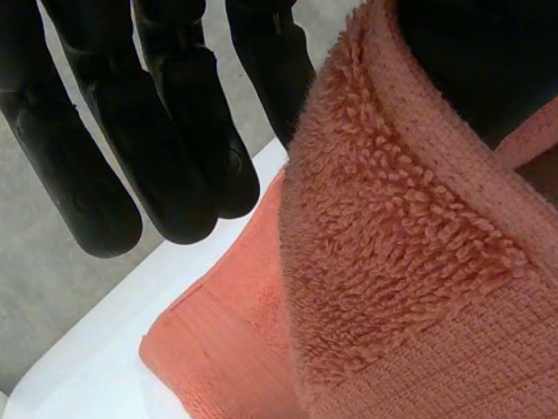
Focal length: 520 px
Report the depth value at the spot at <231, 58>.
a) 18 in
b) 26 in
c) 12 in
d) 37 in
b) 26 in
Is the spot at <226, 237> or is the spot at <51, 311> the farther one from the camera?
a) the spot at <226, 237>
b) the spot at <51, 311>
b) the spot at <51, 311>
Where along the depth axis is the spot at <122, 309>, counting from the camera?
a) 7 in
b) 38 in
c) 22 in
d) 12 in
c) 22 in
